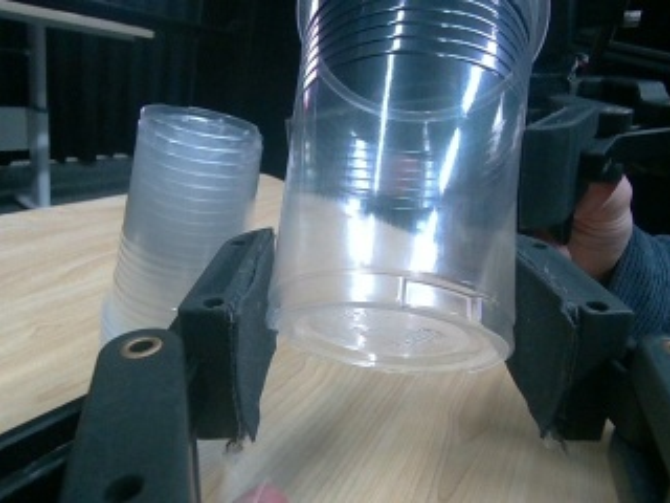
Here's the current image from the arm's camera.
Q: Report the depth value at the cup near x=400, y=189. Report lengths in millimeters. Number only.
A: 78
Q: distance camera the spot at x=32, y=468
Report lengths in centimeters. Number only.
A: 6.1
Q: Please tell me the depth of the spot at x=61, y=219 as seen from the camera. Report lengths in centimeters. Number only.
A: 47.5
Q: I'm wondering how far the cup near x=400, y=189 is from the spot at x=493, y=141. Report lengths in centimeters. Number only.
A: 2.0
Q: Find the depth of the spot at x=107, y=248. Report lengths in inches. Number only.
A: 17.5
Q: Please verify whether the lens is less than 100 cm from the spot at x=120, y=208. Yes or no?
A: Yes
